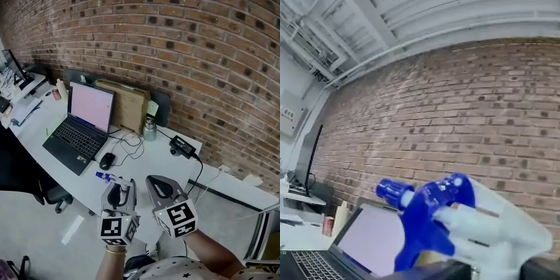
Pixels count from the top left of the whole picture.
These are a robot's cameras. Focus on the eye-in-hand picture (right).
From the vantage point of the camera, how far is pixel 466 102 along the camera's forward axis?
0.91m

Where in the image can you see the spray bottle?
(488, 226)

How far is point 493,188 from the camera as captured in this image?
561 millimetres

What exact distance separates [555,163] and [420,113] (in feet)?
2.78

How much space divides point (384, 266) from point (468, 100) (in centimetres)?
88.3

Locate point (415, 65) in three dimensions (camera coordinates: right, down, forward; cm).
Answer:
(-6.8, -67.4, 149.4)

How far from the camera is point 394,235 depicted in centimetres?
43.1

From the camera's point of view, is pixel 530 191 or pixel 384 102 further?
pixel 384 102

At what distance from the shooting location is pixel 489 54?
3.509 ft

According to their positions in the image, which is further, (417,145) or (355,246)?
(417,145)

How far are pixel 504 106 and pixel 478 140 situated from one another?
9.57 inches

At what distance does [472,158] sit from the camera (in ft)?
2.26

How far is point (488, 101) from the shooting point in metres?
0.82

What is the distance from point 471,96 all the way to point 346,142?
109.8 cm

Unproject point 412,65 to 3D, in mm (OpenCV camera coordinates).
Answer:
(-97, -686, 1528)

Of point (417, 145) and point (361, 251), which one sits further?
point (417, 145)

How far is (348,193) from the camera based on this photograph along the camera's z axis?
108.8 centimetres

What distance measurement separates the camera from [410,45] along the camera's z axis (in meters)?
1.76
